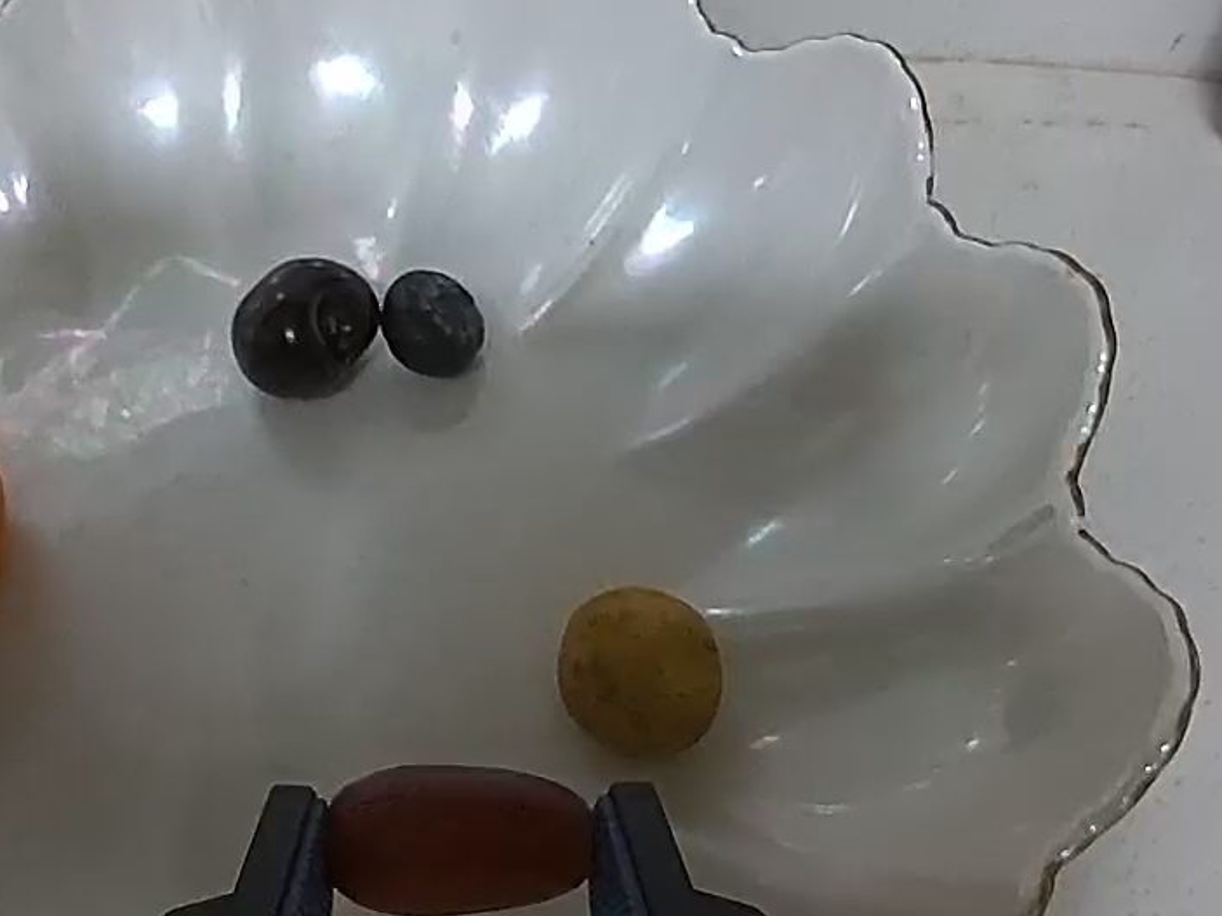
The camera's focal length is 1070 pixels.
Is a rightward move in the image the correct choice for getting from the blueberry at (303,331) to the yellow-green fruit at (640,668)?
Yes.

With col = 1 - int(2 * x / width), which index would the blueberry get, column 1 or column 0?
Column 1.

